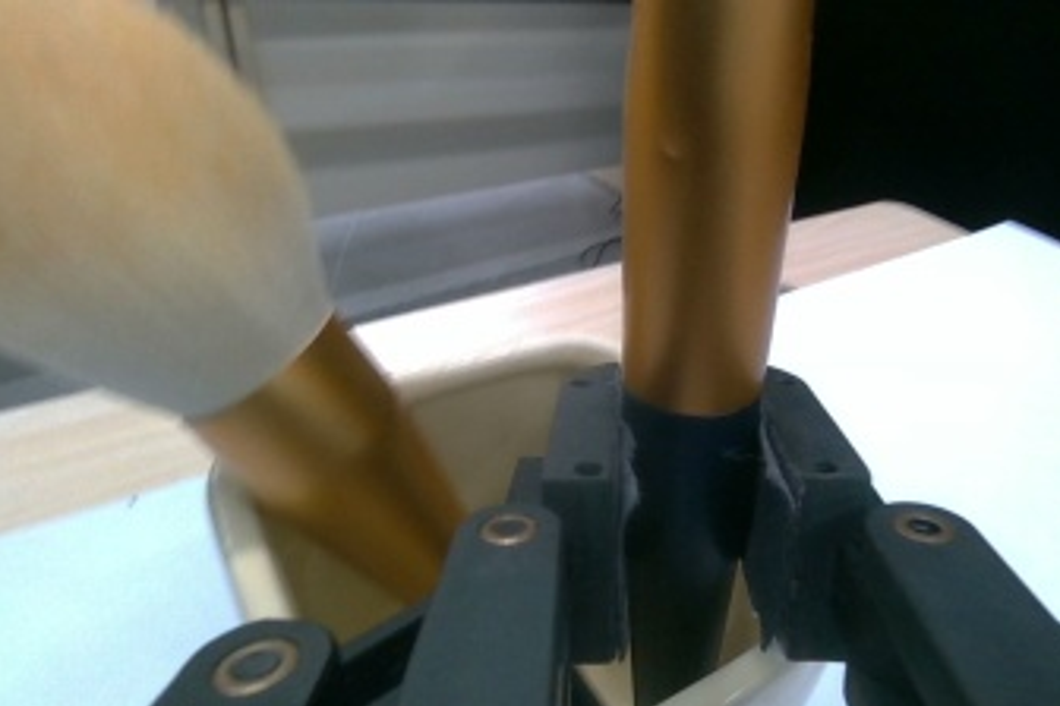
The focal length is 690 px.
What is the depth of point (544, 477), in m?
0.076
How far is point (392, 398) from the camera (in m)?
0.102
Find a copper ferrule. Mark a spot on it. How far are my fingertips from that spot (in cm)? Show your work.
Where the fingertips would meet: at (670, 423), depth ≈ 11.4 cm
Copper ferrule: at (720, 52), depth ≈ 6.7 cm
Ahead = object depth - fingertip depth = 6.7 - 11.4 = -4.7 cm
Right of the fingertips ≈ 0.1 cm
Down from the fingertips ≈ -3.9 cm
Straight-line distance = sqrt(ahead^2 + right^2 + down^2) = sqrt((-4.7)^2 + 0.1^2 + (-3.9)^2) = 6.1 cm
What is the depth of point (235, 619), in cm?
19.9
